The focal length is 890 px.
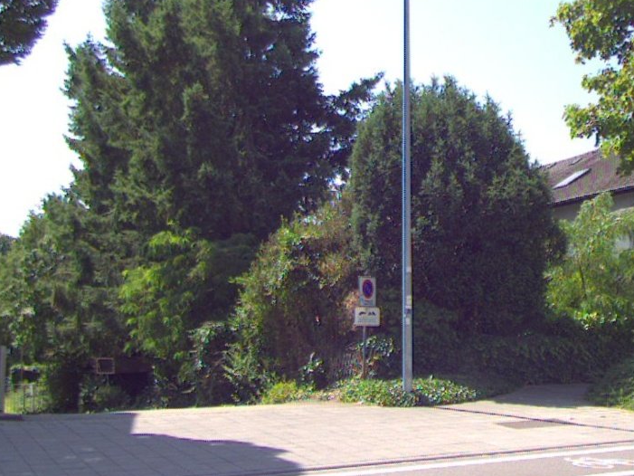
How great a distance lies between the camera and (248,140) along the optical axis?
102 feet

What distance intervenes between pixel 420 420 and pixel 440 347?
5.44 metres

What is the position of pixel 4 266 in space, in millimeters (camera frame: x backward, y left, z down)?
(-52655, 17691, 1647)

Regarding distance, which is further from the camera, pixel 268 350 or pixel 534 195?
pixel 268 350

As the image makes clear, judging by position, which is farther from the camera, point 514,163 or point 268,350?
point 268,350

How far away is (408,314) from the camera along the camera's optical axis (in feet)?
59.5

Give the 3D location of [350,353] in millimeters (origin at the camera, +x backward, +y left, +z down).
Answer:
(-18661, -737, 2337)

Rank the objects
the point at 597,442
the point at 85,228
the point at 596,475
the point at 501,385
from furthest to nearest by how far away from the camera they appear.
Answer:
the point at 85,228 > the point at 501,385 > the point at 597,442 > the point at 596,475

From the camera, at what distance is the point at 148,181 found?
32.3m

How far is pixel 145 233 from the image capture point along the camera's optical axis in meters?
28.1

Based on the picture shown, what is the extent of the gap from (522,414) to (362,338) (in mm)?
5074

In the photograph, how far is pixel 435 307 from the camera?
722 inches

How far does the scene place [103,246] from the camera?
31.1m

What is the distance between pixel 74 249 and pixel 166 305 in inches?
336

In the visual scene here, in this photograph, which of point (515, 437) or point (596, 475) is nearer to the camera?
point (596, 475)

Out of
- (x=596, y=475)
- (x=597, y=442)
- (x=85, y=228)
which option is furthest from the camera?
(x=85, y=228)

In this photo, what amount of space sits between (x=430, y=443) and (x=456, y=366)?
782 centimetres

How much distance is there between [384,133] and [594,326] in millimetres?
6781

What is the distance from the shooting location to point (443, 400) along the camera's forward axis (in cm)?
1533

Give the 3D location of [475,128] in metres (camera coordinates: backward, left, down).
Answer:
(-18.80, -3.38, -2.23)

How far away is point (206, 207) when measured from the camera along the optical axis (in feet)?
103

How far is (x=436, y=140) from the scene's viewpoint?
1870 cm

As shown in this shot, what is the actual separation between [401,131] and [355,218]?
3.25 meters
